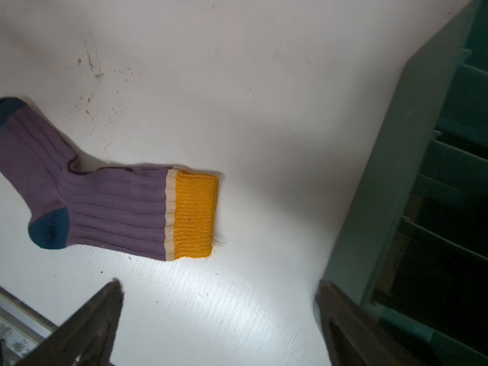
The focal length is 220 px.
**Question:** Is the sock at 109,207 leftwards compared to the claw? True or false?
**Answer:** true

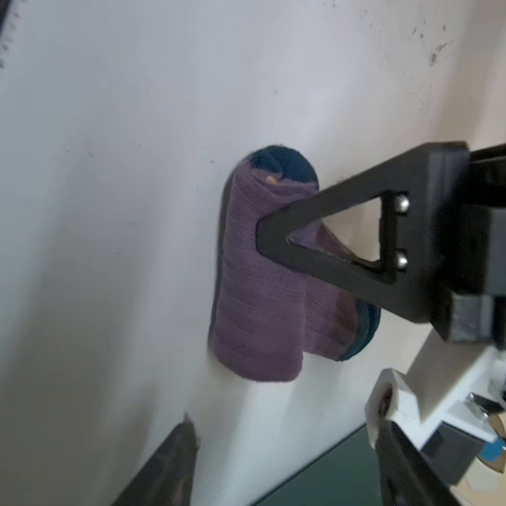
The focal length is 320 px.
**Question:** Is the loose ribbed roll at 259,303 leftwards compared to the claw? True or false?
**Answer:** true

